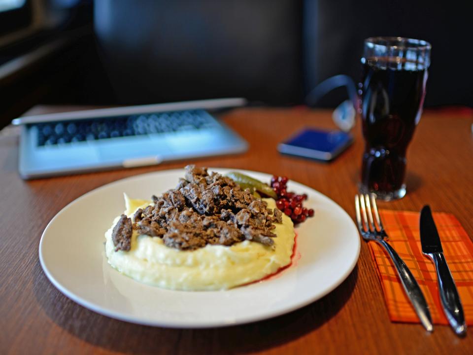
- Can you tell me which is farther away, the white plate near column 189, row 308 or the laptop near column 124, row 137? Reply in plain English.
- Of the white plate near column 189, row 308 and the laptop near column 124, row 137, the one with the larger depth is the laptop.
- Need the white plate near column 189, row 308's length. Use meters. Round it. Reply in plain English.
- The actual length of the white plate near column 189, row 308 is close to 0.27 meters.
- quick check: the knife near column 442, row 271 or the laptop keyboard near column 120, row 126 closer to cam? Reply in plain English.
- Measured from the camera, the closer of the knife near column 442, row 271 and the laptop keyboard near column 120, row 126 is the knife.
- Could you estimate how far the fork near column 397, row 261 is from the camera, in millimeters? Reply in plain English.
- Looking through the camera, the fork near column 397, row 261 is about 569 millimeters away.
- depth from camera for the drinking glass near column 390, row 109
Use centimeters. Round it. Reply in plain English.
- In this image, the depth of the drinking glass near column 390, row 109 is roughly 68 centimeters.
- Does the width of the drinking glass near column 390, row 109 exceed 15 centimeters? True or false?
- false
